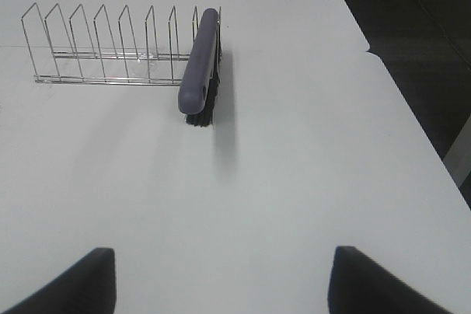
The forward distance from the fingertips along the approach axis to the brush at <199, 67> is 387mm.
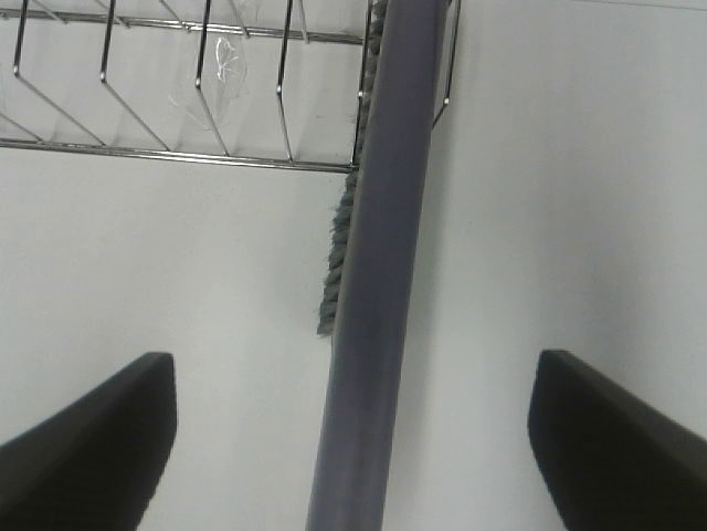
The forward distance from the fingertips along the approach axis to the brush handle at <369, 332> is 112mm.
